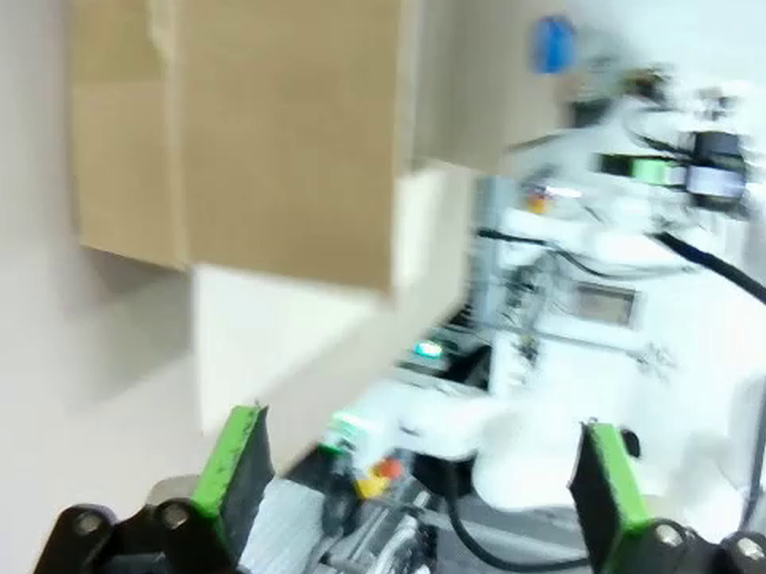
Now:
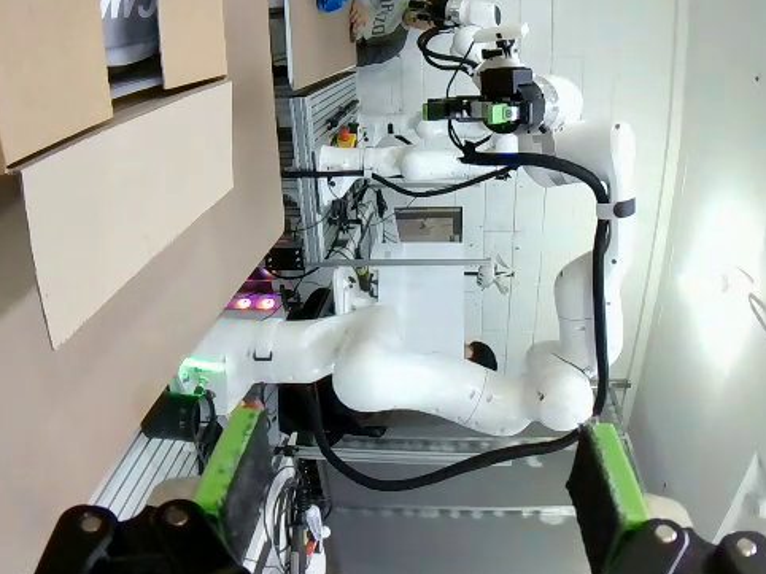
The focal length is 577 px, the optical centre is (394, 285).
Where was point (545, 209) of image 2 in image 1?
[721, 307]
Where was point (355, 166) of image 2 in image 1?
[539, 235]
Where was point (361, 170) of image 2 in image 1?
[545, 241]
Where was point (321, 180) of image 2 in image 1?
[502, 242]
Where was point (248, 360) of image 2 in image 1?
[396, 426]
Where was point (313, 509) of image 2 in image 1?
[423, 570]
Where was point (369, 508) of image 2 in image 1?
[475, 567]
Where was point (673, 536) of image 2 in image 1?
on the gripper
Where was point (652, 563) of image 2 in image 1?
on the gripper
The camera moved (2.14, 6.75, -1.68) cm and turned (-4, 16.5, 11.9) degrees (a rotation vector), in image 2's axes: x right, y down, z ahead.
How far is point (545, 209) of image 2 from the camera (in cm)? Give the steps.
Match in image 1: (721, 307)
Lens distortion: too large to triangulate
Depth: about 336.2 cm
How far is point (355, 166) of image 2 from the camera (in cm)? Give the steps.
Match in image 1: (539, 235)
Lens distortion: small
With the camera's turn undone = (539, 235) rotated by (4, -16.5, -11.9) degrees = (354, 185)
Disparity in y = 185 - 166 = 19 px
Pixels from centre = 185 - 285 = -100 px
Depth = (focal length * move down - pixels from centre * move ahead) / disparity = (577 * 6.75 - (-100) * (-1.68)) / 19 = (3894.75 - 168) / 19 = 3726.75 / 19 = 196.1 cm
